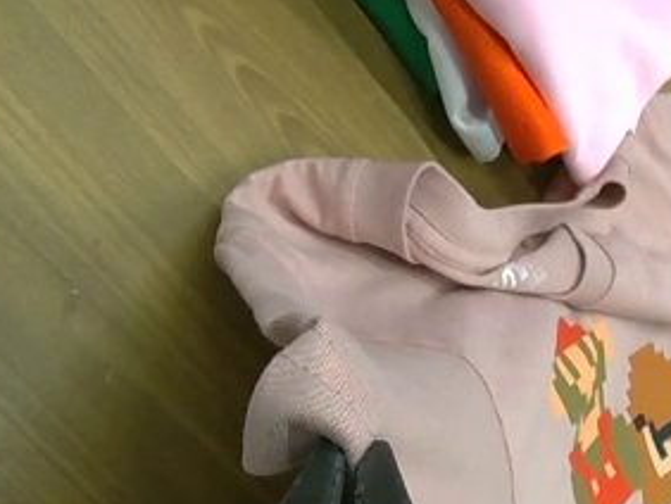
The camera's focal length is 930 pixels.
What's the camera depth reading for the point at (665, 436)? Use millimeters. 467
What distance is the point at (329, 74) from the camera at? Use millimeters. 427
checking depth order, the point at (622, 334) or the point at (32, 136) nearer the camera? point at (32, 136)
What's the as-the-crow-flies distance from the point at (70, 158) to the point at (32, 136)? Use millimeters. 14
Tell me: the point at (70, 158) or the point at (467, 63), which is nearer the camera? point at (70, 158)
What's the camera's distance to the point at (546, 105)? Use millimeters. 414
